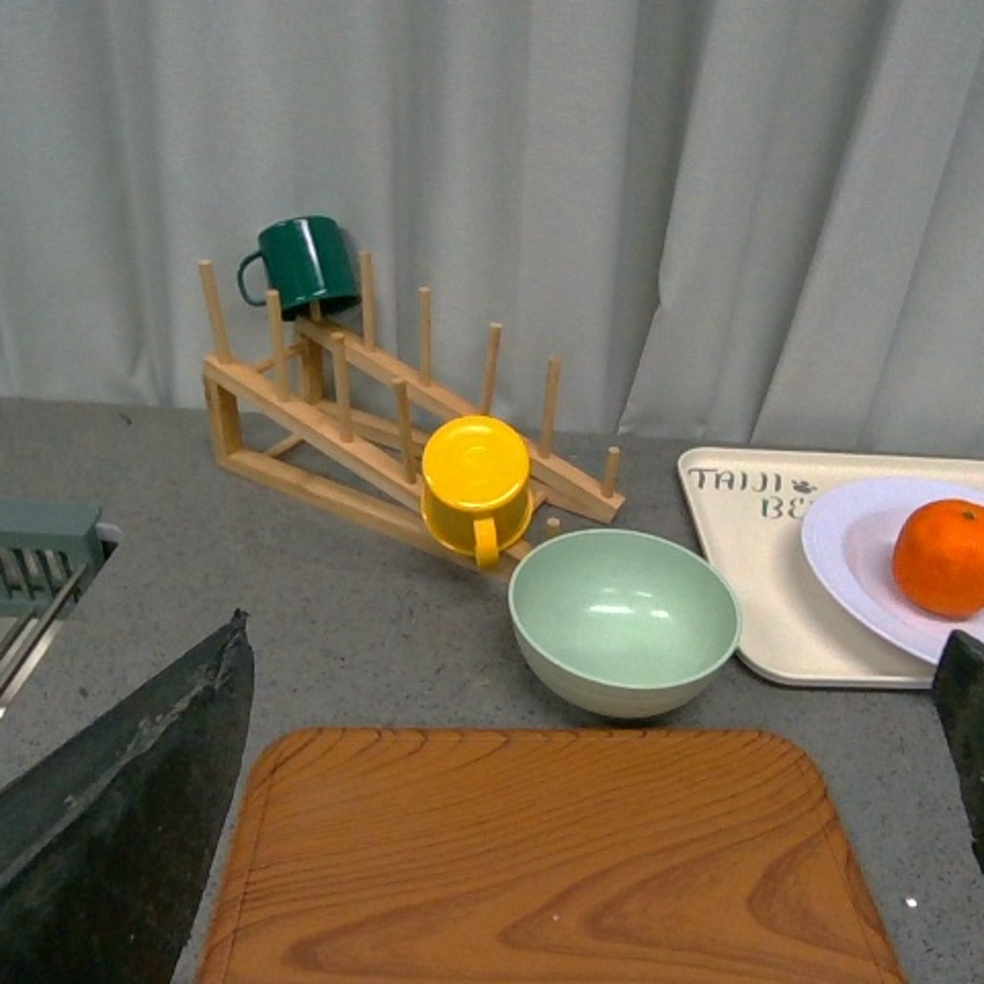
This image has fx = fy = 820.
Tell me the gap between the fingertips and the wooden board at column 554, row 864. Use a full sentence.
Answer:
Measured from the fingertips, the wooden board is 12.8 inches away.
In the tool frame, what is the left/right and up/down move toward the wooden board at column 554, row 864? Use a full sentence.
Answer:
To line the gripper up with the wooden board at column 554, row 864 in its own frame, it should move 0.4 inches right and 10.9 inches down.
